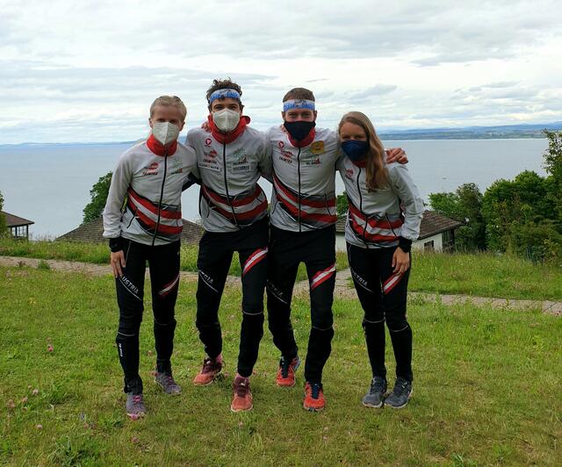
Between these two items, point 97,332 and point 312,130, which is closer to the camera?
point 312,130

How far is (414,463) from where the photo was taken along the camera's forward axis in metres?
3.81

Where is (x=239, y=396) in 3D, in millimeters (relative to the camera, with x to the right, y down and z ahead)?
(-320, 1251, 4613)

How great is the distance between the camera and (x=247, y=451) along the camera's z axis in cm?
391

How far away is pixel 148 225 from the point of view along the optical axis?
4.41m

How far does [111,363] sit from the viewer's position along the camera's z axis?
561cm

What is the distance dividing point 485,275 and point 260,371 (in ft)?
23.9

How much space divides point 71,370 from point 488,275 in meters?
8.50

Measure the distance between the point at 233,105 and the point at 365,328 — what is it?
2054 millimetres

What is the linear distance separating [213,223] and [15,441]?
2028 millimetres

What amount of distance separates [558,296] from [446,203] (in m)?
55.6

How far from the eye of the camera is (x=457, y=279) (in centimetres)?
1116

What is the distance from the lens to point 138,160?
171 inches

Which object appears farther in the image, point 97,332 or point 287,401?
point 97,332

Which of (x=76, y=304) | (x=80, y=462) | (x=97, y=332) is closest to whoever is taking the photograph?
(x=80, y=462)

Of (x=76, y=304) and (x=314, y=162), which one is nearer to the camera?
(x=314, y=162)

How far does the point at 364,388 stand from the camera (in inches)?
200

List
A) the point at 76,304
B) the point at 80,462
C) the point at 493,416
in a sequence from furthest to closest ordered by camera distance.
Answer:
the point at 76,304, the point at 493,416, the point at 80,462

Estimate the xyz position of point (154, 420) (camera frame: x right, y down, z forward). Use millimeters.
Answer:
(-919, 1351, 4352)

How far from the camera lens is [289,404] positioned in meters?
4.69

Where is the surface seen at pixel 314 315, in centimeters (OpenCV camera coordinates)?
(26, 63, 461)

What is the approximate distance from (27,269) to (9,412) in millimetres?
7938

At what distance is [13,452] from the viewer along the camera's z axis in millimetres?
3793
